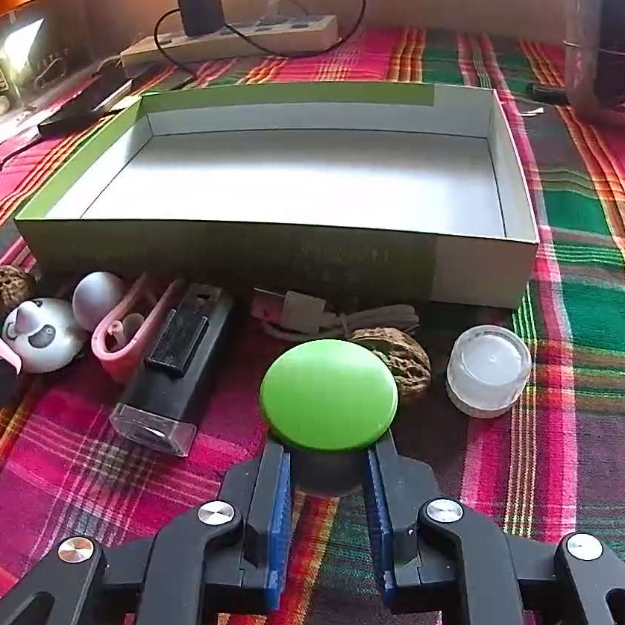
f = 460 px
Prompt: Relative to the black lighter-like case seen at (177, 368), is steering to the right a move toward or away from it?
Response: away from

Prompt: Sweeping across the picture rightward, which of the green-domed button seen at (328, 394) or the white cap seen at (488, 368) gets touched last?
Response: the white cap

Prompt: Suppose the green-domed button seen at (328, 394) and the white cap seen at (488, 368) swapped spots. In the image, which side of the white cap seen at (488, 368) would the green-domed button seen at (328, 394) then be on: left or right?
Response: right

